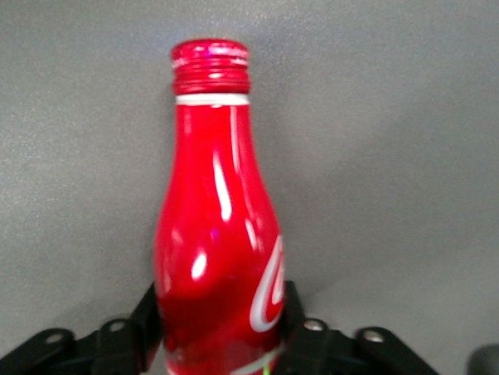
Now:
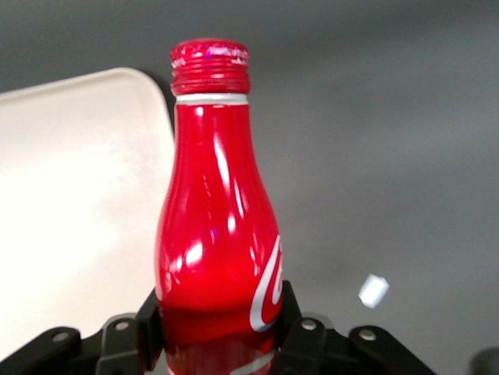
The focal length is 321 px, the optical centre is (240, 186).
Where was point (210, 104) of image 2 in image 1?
moved
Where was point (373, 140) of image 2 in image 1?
[80, 12]
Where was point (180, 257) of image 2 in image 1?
moved
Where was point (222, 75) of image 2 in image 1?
moved
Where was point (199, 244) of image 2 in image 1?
moved
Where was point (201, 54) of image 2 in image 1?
moved
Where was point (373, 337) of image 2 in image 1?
on the gripper
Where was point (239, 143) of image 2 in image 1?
moved
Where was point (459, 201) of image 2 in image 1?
[311, 79]
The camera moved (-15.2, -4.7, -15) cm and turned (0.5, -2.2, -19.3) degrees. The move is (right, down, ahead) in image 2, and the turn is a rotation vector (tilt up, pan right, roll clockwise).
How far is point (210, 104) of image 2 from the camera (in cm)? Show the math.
In image 1: it moved, so can't triangulate
Depth ≈ 10.2 cm
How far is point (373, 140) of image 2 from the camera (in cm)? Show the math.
In image 1: (80, 12)
Lens distortion: small
Without the rotation = (80, 12) rotated by (-0.5, 2.2, 19.3) degrees = (160, -22)
Parallax in x = 160 − 373 = -213 px
Pixels from centre = 160 − 240 = -80 px
Depth = (focal length × move right − pixels from centre × move ahead) / parallax = (321 × (-15.2) − (-80) × (-15)) / (-213) = (-4879.2 − 1200) / (-213) = -6079.2 / (-213) = 28.5 cm
